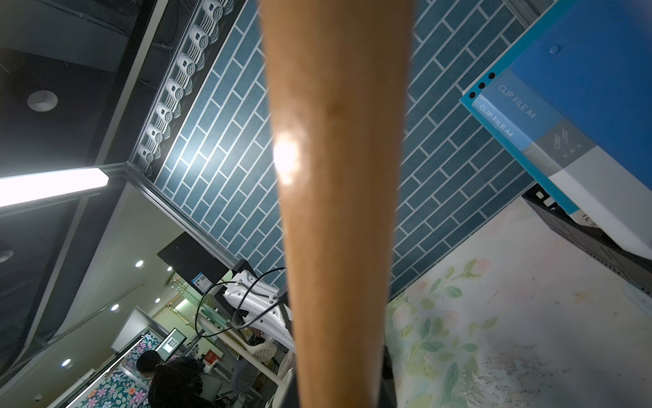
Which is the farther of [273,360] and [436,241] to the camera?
[436,241]

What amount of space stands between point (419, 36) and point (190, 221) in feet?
2.842

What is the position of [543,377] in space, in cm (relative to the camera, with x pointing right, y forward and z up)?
(28.6, 30.4, -20.6)

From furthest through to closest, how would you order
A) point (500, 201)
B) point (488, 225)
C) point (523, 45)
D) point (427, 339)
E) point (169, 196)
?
point (169, 196), point (500, 201), point (488, 225), point (427, 339), point (523, 45)

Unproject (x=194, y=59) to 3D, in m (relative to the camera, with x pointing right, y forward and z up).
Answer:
(-0.377, 0.640, 0.396)

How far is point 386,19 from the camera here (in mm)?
41

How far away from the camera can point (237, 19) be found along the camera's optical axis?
594 millimetres

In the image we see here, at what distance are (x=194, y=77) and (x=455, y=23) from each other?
692 millimetres

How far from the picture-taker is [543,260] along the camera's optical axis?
16.11 inches

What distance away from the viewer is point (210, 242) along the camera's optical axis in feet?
2.653

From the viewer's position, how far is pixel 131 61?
1615 mm

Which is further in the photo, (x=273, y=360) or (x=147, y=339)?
(x=147, y=339)

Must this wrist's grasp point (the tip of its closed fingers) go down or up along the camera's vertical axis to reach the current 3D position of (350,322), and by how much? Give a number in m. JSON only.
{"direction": "up", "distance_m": 0.024}

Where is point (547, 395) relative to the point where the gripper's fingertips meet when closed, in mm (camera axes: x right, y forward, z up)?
(277, 194, -166)

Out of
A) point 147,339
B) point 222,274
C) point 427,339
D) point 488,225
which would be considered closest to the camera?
point 427,339

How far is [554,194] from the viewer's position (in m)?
0.312

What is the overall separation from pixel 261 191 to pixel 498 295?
0.650m

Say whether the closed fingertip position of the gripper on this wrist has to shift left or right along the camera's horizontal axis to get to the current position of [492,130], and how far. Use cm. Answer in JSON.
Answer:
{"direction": "right", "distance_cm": 23.4}

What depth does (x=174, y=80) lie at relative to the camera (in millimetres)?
667

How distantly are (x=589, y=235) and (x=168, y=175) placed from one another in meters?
1.003

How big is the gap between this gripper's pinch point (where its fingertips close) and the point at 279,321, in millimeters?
407

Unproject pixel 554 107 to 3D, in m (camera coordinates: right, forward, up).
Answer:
(0.257, 0.261, 0.111)

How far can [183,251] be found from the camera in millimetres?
876

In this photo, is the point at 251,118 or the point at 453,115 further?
the point at 251,118

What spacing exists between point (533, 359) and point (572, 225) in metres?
0.184

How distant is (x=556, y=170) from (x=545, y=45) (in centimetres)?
13.5

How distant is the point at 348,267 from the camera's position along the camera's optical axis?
0.054 metres
